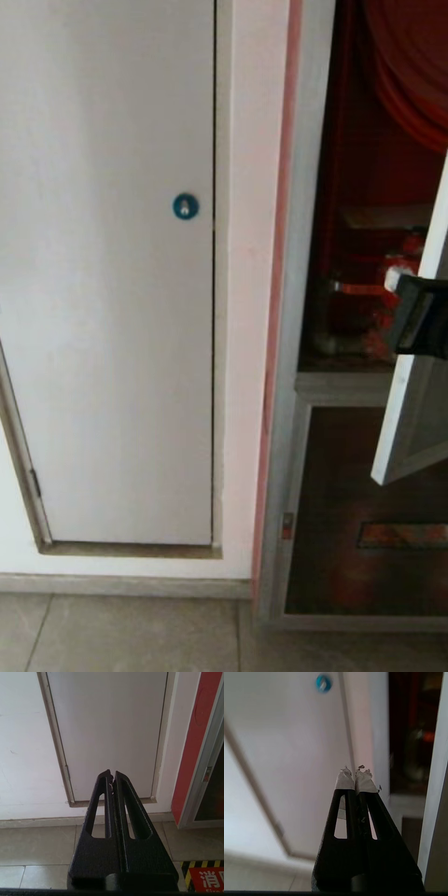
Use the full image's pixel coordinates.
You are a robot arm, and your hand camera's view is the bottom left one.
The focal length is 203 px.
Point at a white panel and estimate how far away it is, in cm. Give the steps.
Position in the image: (109, 734)
Opposite edges: (59, 737), (158, 737)
Span in pixels = 158 - 59 = 99 px
Real span ≈ 50.4 cm
Distance = focal length · real span / span in pixels = 203 · 50.4 / 99 = 103.3 cm
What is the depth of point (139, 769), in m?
1.161
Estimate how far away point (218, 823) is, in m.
1.122
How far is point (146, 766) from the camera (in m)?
1.147
